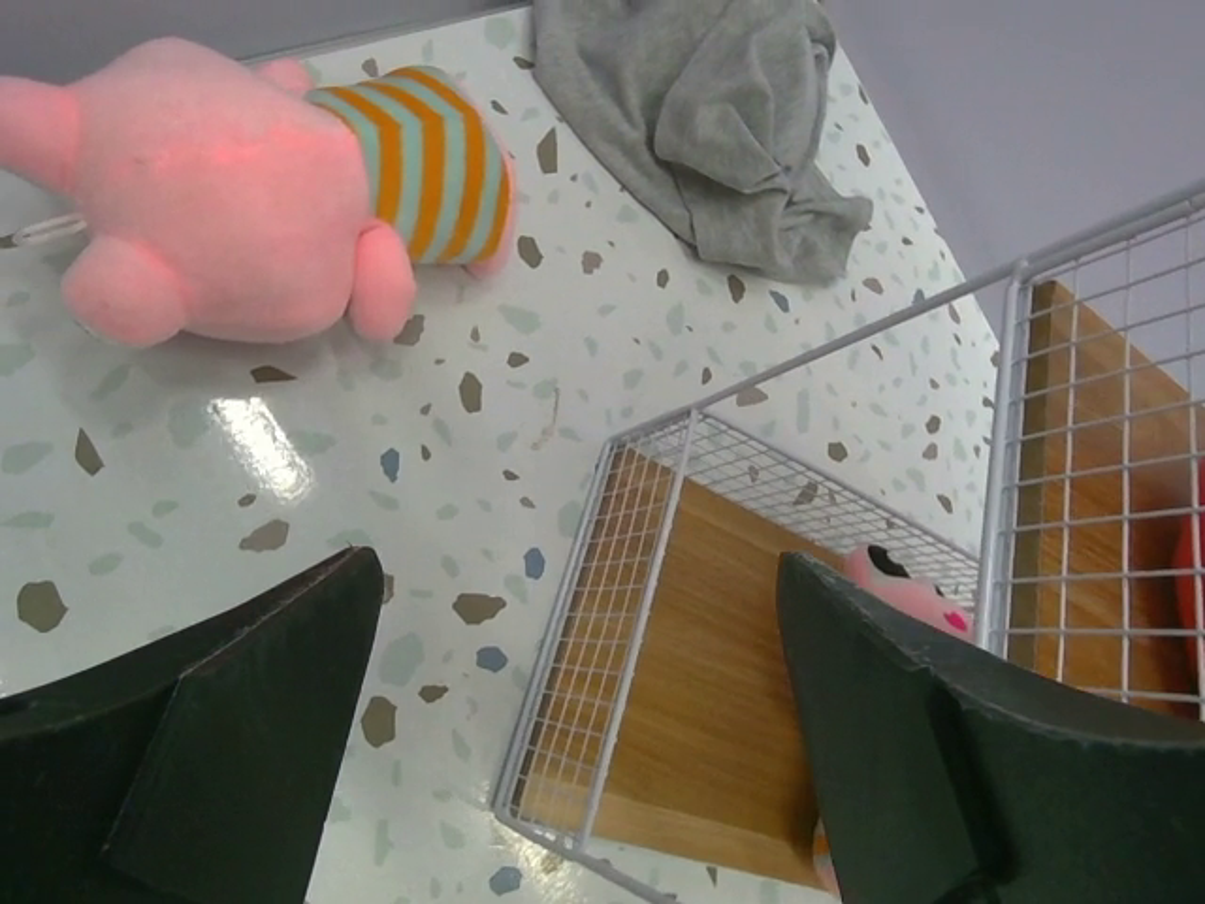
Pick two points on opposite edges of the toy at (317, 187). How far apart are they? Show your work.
Physical size ≈ 16.7 cm
Opposite edges: (63, 194), (513, 183)
Apparent size = √((513 − 63)² + (194 − 183)²) = 450 px
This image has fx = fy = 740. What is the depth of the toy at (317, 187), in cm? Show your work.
Depth = focal length × physical size ÷ apparent size = 740 × 16.7 ÷ 450 = 27.5 cm
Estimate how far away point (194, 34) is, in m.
0.343
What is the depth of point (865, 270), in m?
0.557
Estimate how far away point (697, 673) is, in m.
0.394
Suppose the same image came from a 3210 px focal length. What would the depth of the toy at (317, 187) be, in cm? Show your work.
Depth = focal length × physical size ÷ apparent size = 3210 × 16.7 ÷ 450 = 119.1 cm
